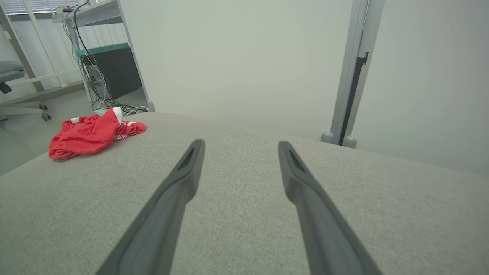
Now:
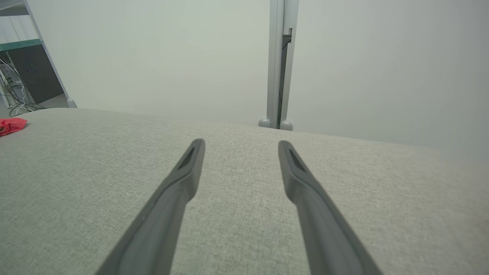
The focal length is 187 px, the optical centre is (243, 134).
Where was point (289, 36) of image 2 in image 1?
[364, 58]
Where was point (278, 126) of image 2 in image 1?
[341, 140]
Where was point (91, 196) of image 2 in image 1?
[232, 193]
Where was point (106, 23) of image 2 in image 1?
[192, 40]
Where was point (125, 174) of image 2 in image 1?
[250, 179]
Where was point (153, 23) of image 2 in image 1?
[233, 42]
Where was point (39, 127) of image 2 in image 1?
[157, 130]
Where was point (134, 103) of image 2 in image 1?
[205, 108]
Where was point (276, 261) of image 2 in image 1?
[389, 257]
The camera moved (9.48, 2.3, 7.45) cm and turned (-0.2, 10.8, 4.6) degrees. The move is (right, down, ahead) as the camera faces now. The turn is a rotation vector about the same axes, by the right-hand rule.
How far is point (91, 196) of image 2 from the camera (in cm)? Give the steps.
Match in image 1: (232, 193)
Lens distortion: too large to triangulate
Estimated depth ≈ 18.1 cm
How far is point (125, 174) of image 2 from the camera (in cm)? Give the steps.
Match in image 1: (250, 179)
Lens distortion: small
Without the rotation = (250, 179) rotated by (0.2, -10.8, -4.6) degrees = (218, 179)
Shift in x = 218 - 125 = 93 px
Pixels from centre = 218 - 243 = -25 px
Depth = (focal length * move right - pixels from centre * move ahead) / shift = (187 * 9.48 - (-25) * 7.45) / 93 = (1772.76 - (-186.25)) / 93 = 1959.01 / 93 = 21.1 cm
